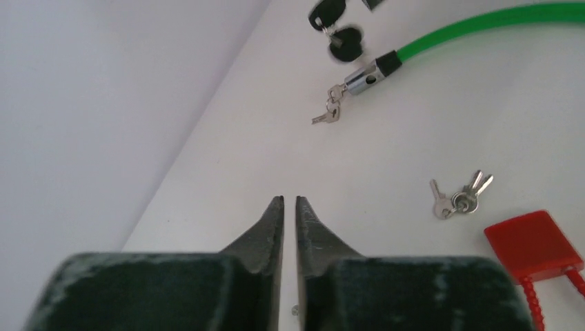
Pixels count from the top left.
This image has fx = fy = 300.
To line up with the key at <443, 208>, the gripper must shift right.
